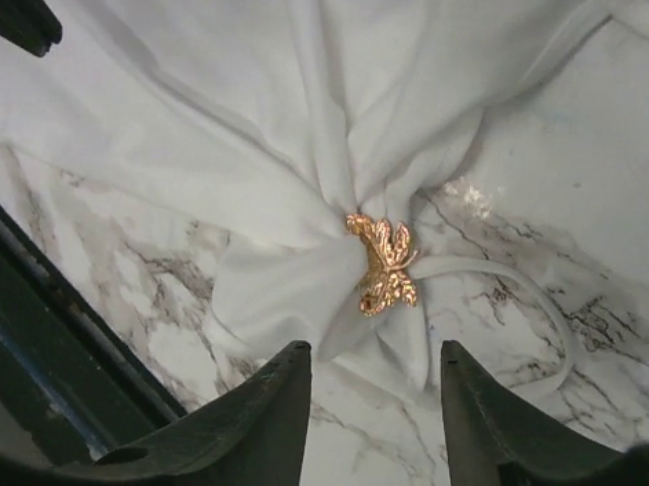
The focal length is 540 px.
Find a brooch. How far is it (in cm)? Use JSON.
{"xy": [383, 266], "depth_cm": 21.5}
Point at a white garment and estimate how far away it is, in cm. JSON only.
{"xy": [269, 73], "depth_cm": 21.6}
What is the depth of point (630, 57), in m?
0.163
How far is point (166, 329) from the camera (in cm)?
30.4
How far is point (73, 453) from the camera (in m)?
0.384
